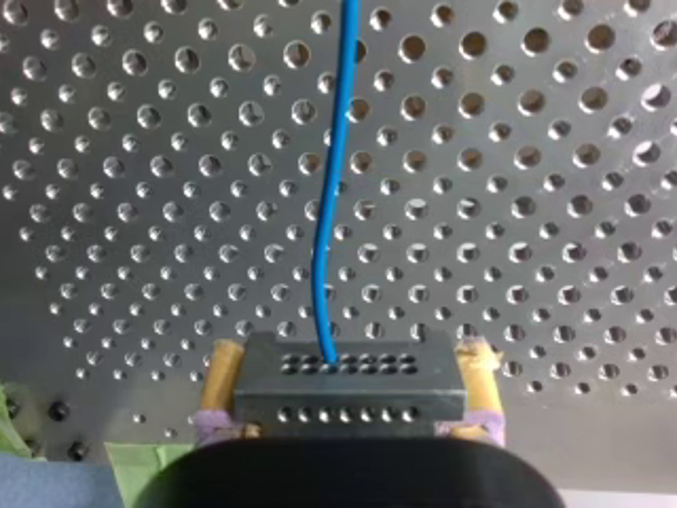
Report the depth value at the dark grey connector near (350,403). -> About 0.110m.
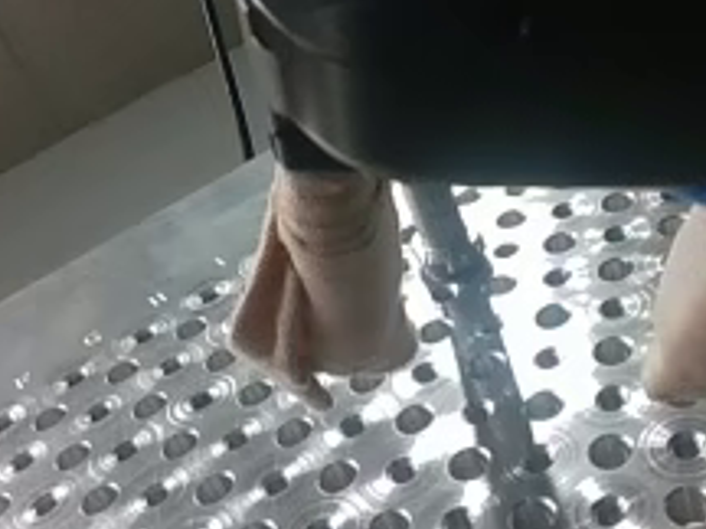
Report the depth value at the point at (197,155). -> About 2.095m.
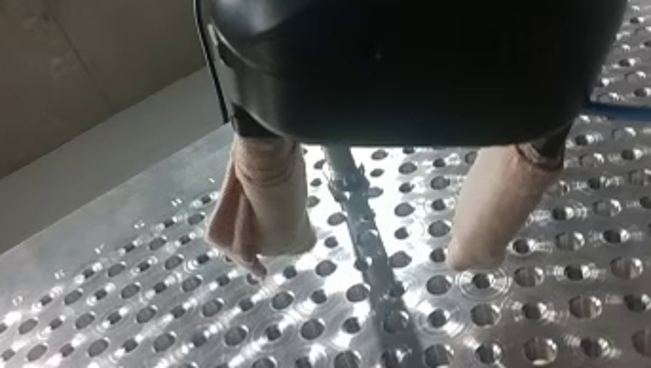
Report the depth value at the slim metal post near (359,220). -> About 0.228m.
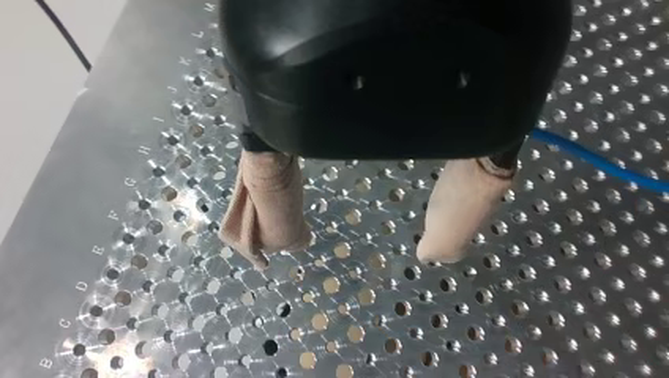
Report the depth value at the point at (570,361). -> About 0.251m.
